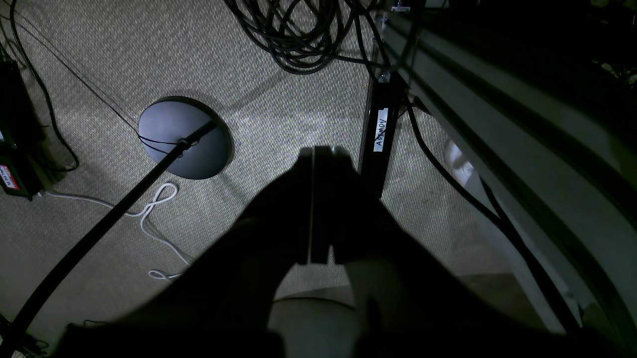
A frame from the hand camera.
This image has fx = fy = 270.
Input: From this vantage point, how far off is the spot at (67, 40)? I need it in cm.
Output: 35.1 cm.
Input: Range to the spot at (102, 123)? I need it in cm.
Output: That's 41.3 cm.
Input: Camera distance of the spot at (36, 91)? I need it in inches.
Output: Somewhere near 15.4 in.
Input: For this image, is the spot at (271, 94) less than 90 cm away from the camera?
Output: yes
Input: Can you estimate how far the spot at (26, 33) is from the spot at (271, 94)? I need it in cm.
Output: 34.3 cm
